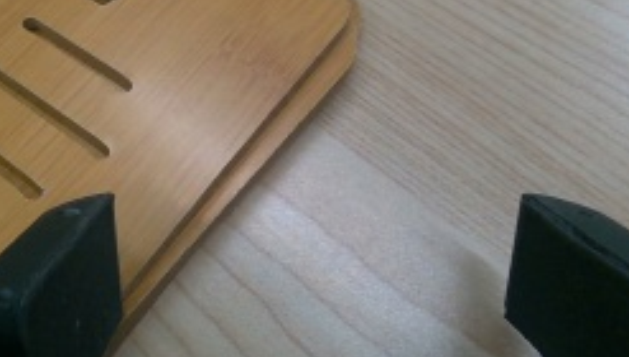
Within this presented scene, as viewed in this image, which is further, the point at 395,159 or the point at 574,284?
the point at 395,159

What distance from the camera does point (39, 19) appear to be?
0.442 ft

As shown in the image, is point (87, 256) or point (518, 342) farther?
point (518, 342)

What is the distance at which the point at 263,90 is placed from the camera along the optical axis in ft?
0.411

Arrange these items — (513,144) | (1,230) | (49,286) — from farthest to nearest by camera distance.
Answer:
(513,144)
(1,230)
(49,286)

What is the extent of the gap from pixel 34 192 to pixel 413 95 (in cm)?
9.0

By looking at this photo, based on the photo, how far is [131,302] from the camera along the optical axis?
0.352 ft

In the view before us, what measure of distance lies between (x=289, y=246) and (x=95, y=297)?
4.8 cm

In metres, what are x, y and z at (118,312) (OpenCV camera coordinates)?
(-0.032, 0.022, 0.087)

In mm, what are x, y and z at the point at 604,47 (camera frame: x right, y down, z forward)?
(70, -32, 141)

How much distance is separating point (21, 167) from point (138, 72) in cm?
3.4

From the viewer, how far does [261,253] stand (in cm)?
11.7

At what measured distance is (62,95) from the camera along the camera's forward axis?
4.92 inches

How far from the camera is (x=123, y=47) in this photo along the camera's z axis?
131 millimetres

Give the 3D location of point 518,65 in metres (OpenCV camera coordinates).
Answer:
(0.049, -0.027, 0.138)

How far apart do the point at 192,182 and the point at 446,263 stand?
2.19 inches

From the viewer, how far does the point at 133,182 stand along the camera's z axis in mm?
115

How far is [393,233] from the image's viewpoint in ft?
0.392

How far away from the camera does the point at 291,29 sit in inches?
5.23

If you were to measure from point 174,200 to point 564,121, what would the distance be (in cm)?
9.0

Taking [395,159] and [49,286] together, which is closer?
[49,286]

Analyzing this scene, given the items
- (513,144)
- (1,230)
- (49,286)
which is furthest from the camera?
(513,144)
